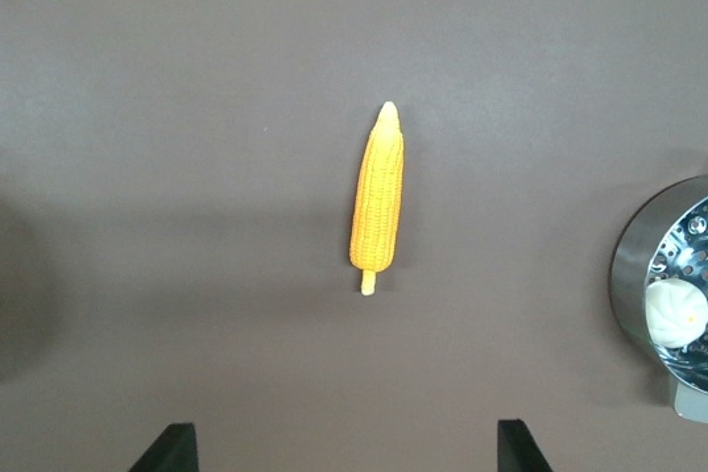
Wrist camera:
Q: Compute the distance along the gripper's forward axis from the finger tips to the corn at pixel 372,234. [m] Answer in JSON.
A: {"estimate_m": 0.388}
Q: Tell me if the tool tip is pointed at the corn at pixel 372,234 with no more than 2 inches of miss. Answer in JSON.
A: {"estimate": true}
